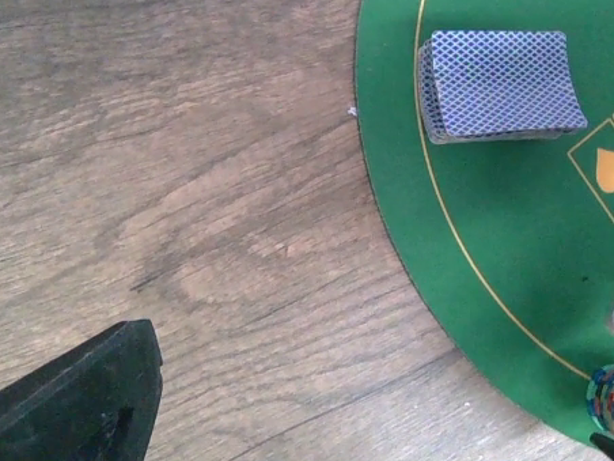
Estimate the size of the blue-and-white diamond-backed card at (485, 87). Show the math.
Physical span ≈ 9.2 cm
Edge pixels: (419, 87), (573, 87)
Apparent span = 573 - 419 = 154 px
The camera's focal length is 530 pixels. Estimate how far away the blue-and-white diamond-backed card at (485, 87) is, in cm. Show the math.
Distance from the camera = focal length * physical span / apparent span = 530 * 9.2 / 154 = 31.7 cm
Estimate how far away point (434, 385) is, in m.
0.296
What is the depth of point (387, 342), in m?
0.293
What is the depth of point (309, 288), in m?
0.287
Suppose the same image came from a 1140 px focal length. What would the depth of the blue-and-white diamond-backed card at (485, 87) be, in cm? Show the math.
Distance from the camera = focal length * physical span / apparent span = 1140 * 9.2 / 154 = 68.1 cm
